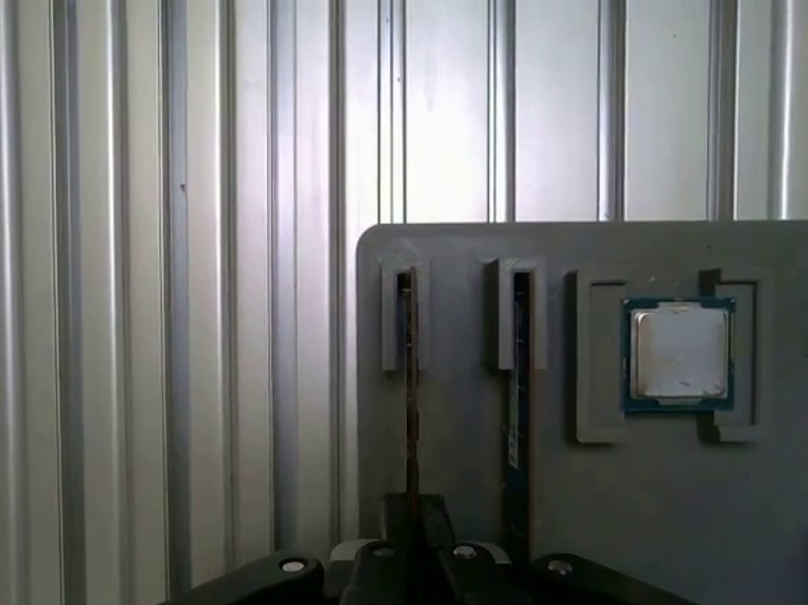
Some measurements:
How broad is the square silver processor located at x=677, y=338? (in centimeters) Somewhere near 3.2 cm.
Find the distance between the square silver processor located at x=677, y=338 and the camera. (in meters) 0.178 m from the camera.
